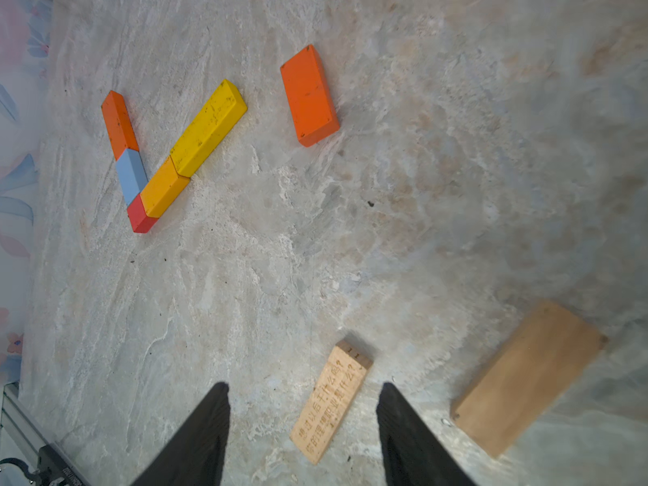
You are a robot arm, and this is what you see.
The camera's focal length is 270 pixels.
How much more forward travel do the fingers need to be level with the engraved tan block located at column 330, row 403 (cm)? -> 5.4
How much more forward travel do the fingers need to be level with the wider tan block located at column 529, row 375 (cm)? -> 2.9
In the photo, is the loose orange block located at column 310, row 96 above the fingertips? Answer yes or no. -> Yes.
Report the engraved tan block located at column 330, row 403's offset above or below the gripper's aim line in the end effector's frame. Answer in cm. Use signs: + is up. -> -8.1
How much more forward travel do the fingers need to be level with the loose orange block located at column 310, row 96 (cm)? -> 15.7
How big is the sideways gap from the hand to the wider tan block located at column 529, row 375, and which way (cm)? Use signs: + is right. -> +10.7
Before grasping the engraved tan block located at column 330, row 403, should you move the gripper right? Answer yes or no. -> Yes.
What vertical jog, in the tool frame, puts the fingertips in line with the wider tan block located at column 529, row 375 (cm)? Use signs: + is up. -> -2.5
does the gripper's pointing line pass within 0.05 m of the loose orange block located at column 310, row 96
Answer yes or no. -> No.
